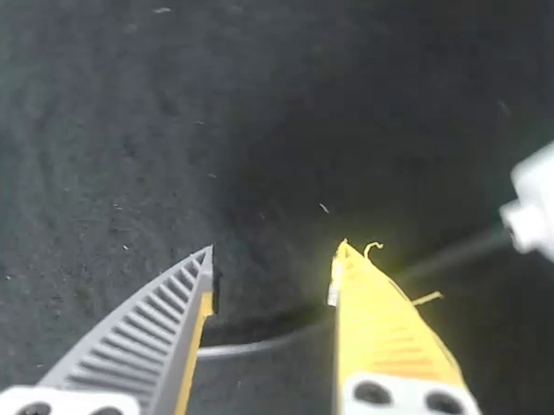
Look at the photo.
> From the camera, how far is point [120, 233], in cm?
13.3 centimetres.
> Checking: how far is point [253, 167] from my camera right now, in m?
0.130 metres.
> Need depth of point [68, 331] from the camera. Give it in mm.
141 millimetres.
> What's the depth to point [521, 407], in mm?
156 millimetres.
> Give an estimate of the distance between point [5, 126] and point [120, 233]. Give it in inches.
1.8 inches.
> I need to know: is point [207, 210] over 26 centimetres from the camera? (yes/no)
No.
